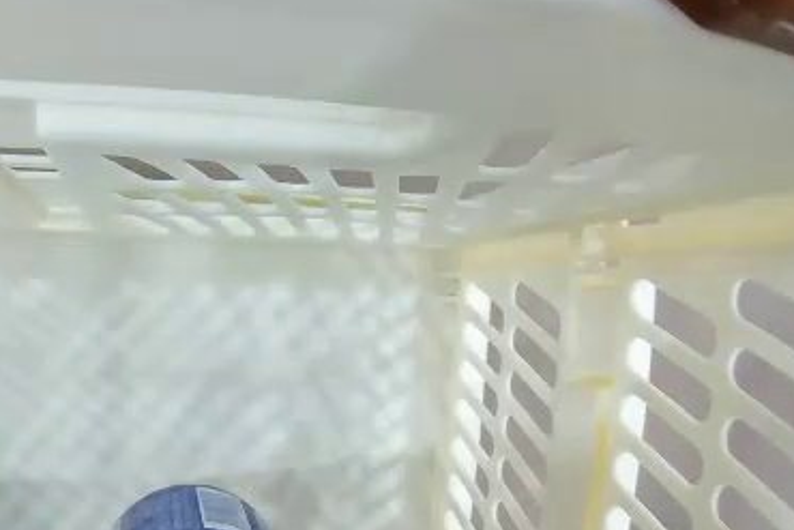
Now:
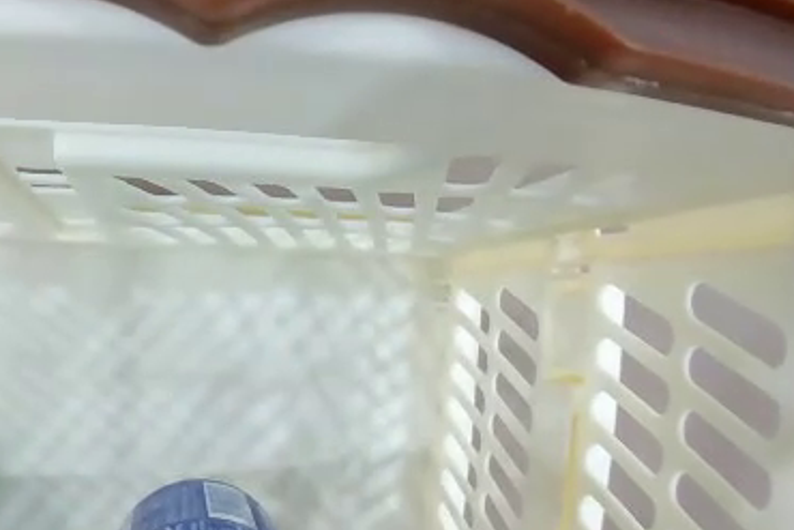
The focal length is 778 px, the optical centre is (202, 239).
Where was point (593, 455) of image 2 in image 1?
[622, 464]
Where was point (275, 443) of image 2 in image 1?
[272, 445]
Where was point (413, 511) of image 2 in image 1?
[416, 517]
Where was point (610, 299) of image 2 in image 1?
[642, 295]
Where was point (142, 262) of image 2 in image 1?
[131, 253]
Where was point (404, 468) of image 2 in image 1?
[407, 472]
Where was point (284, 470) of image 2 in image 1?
[281, 474]
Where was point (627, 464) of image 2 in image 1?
[661, 473]
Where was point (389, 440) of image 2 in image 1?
[391, 443]
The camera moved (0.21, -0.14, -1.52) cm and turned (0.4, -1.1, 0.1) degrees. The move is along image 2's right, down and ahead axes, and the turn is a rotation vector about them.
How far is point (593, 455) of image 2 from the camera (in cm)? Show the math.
Match in image 1: (622, 464)
Lens distortion: too large to triangulate
Depth by eye ≈ 14.6 cm
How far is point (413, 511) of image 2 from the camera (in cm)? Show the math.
Match in image 1: (416, 517)
Lens distortion: too large to triangulate
Depth by eye ≈ 25.3 cm
